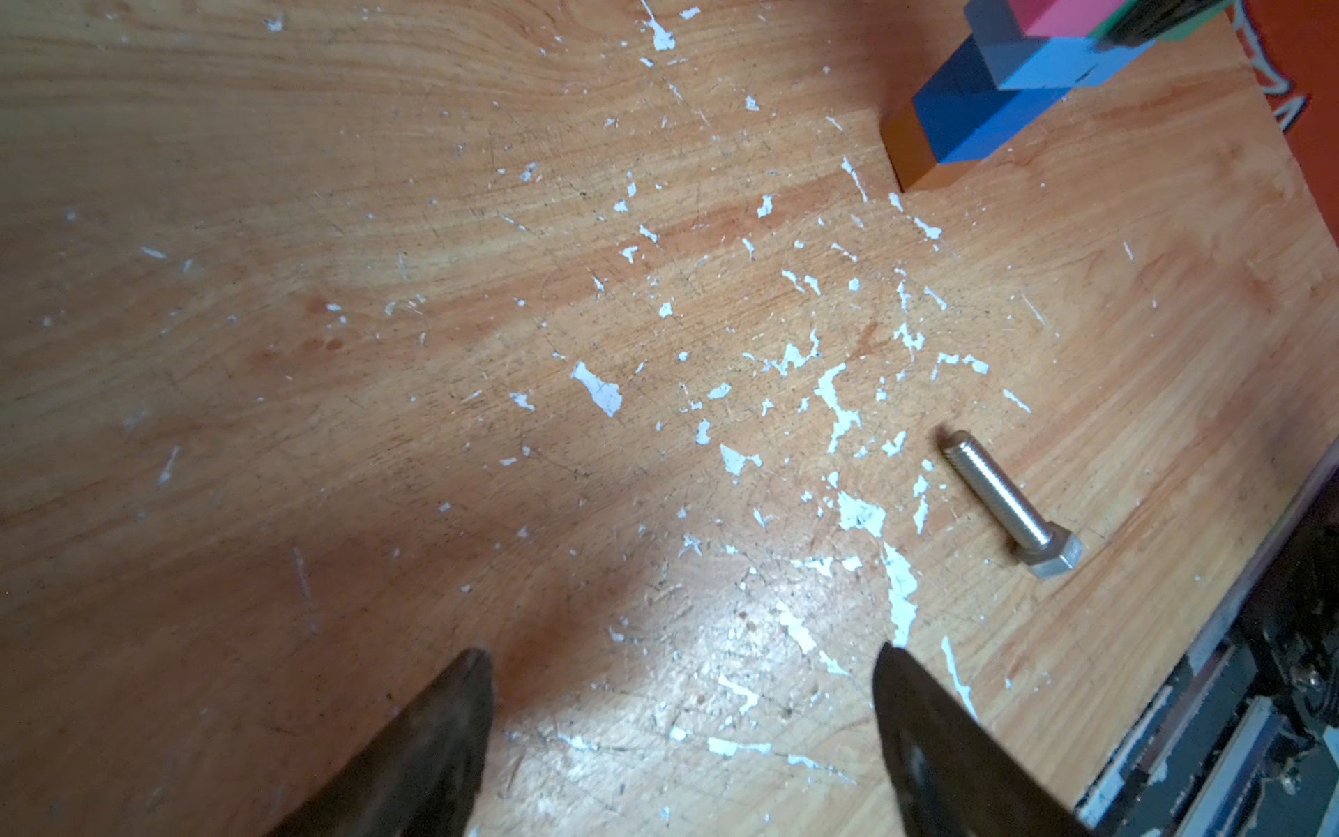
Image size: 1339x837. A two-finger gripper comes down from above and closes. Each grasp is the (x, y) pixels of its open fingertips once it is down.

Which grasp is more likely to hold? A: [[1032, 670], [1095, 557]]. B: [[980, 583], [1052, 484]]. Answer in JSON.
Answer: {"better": "B", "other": "misses"}

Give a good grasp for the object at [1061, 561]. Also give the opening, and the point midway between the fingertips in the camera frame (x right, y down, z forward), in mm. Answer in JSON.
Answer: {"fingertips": [[944, 408], [1050, 587]], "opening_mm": 88, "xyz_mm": [139, 38, 204]}

